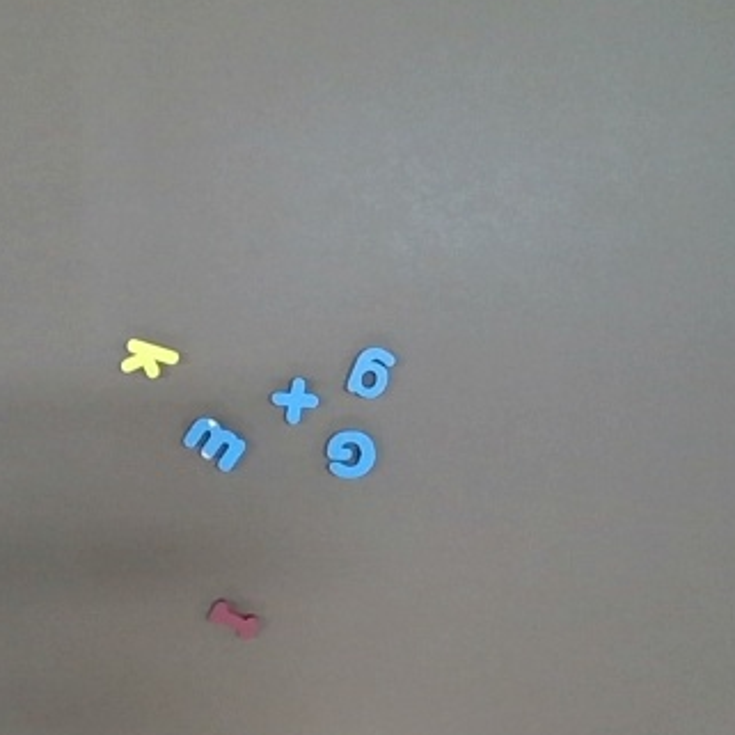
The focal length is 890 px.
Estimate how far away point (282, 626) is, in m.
0.61
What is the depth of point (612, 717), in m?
0.62
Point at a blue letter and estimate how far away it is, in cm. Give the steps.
Position in the image: (216, 443)
Endpoints: (192, 426), (239, 460)
Apparent size = √((239 − 192)² + (460 − 426)²) = 58 px
Real size ≈ 3.7 cm
Depth = focal length × real size / apparent size = 890 × 3.7 / 58 = 56.8 cm
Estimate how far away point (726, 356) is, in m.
0.57
